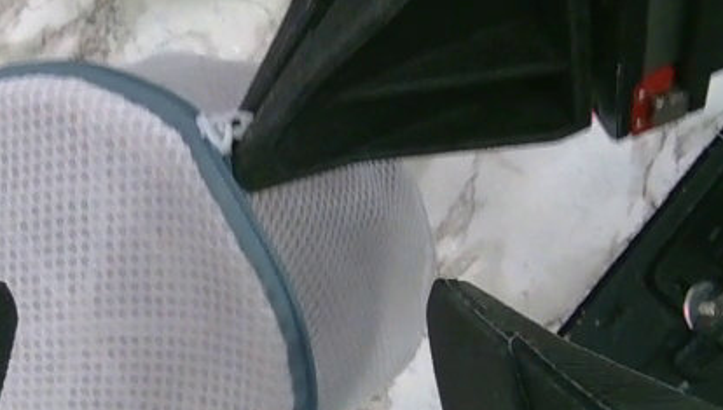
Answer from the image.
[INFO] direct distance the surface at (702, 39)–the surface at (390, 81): 0.06 meters.
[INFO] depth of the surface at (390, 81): 0.16 meters.
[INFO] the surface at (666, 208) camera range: 0.41 meters.
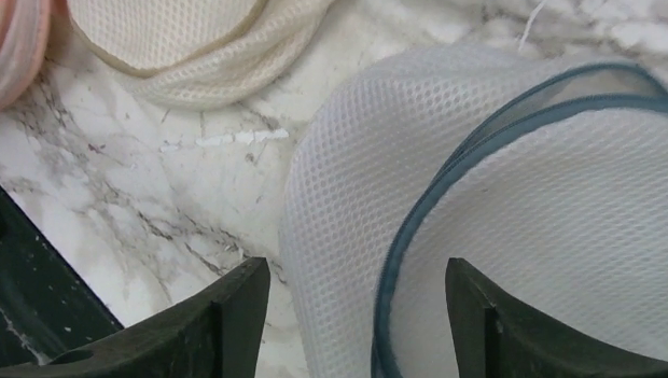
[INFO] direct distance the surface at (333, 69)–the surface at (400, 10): 0.05 meters.
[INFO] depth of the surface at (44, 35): 0.30 meters.
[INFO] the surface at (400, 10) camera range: 0.26 meters.
